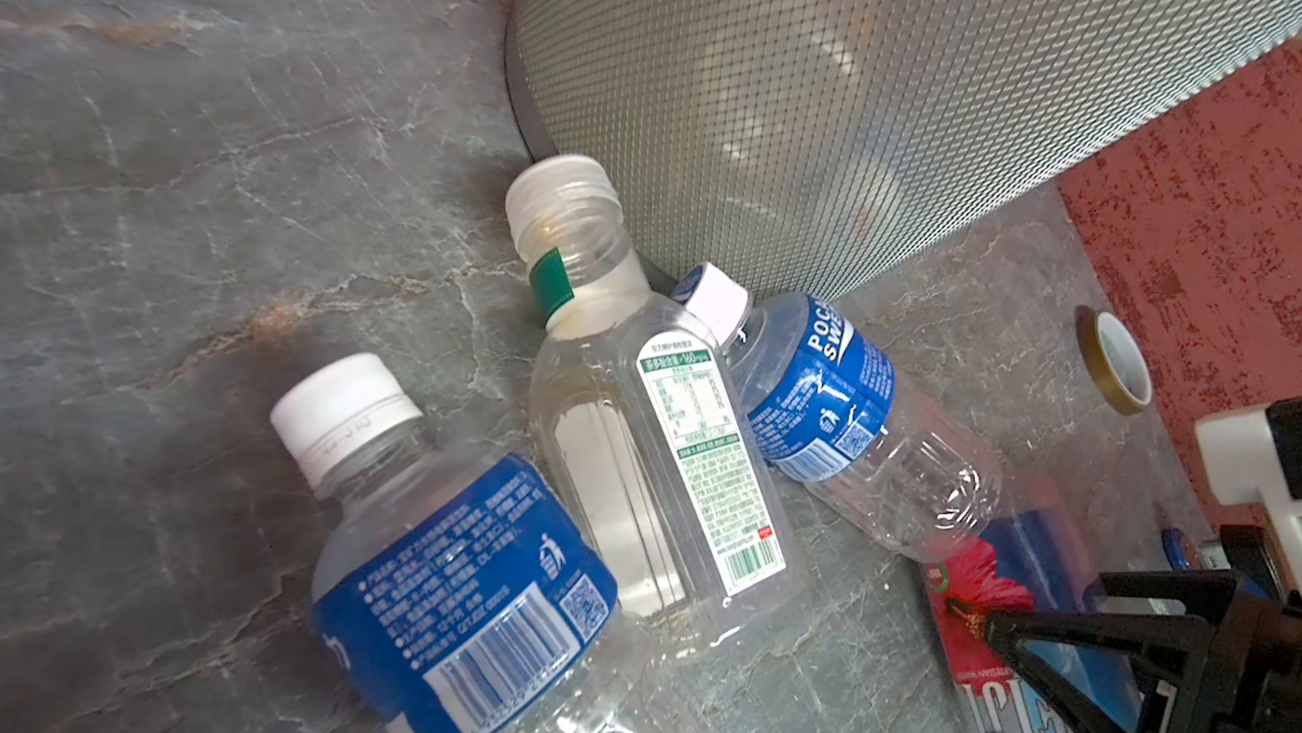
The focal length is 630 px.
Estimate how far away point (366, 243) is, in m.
0.220
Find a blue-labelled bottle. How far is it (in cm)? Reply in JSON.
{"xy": [514, 688], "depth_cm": 13.8}
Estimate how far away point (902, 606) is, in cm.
31.0
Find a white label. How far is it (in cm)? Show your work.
Pixel: (682, 378)
Edges: (664, 332), (762, 580)
Size in pixels = sqrt((762 - 664)**2 + (580 - 332)**2) = 267 px
True size ~ 7.7 cm
Depth = focal length * true size / size in pixels = 630 * 7.7 / 267 = 18.2 cm
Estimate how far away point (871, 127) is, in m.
0.201
